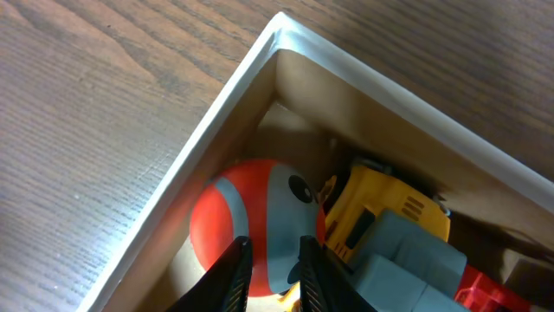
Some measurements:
- Range to the spot at pixel (x=16, y=188)? Answer in a sentence.
- I'd estimate 16.8 centimeters.
- Next: the spot at pixel (x=396, y=68) or the spot at pixel (x=260, y=178), which is closer to the camera? Answer in a sentence.
- I'd say the spot at pixel (x=260, y=178).
- What's nearer the camera in this picture, the spot at pixel (x=479, y=295) or the spot at pixel (x=316, y=178)? Answer in a sentence.
- The spot at pixel (x=479, y=295) sits closer.
